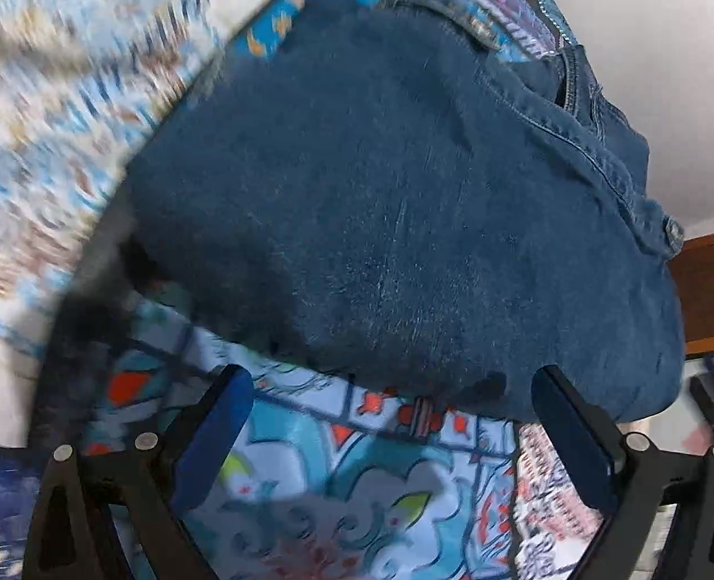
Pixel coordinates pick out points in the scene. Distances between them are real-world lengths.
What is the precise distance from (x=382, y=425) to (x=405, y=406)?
0.045ft

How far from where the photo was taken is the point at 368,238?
0.388 feet

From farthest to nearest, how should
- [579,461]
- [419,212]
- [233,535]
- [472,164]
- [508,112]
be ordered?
[508,112] → [472,164] → [419,212] → [233,535] → [579,461]

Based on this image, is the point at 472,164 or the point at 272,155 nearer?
the point at 272,155

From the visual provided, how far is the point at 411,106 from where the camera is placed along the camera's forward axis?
0.468 feet

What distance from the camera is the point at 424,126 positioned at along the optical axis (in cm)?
14.3

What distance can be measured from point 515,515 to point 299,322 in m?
0.143

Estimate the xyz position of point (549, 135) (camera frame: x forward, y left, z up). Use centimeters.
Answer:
(18.5, -12.5, 10.2)

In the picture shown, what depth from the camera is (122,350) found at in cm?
10.9

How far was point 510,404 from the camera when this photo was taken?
0.142m

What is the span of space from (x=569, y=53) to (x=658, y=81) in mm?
1459

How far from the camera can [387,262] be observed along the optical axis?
0.392ft

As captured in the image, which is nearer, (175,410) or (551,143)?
(175,410)

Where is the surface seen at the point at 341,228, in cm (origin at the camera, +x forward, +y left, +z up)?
(11.5, 0.5, 2.1)

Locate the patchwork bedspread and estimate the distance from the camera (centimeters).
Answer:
(336, 500), 11.3 centimeters

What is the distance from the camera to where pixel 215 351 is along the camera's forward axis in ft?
0.403

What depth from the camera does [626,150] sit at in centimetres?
25.6

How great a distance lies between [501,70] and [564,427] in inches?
8.30
